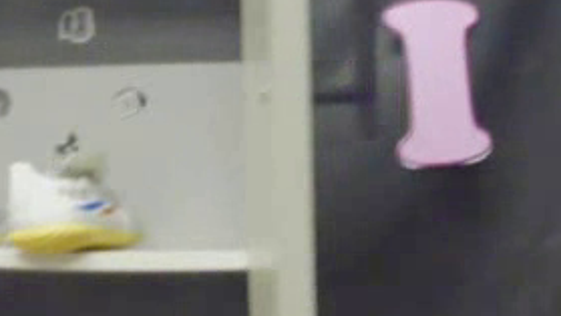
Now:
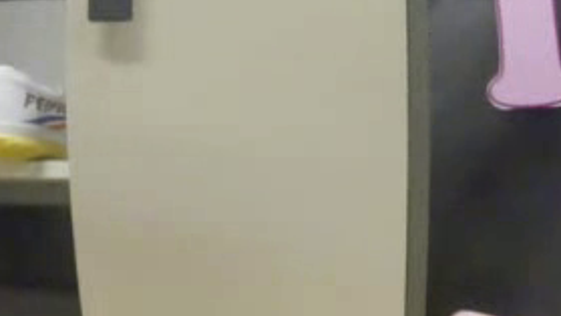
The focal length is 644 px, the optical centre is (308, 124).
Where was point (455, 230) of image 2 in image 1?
[360, 288]
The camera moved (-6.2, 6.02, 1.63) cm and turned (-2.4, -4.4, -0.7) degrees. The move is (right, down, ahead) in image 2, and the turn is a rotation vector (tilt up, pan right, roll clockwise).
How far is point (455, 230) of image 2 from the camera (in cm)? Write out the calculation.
In image 1: (360, 288)
Lens distortion: too large to triangulate
Depth: about 97.6 cm
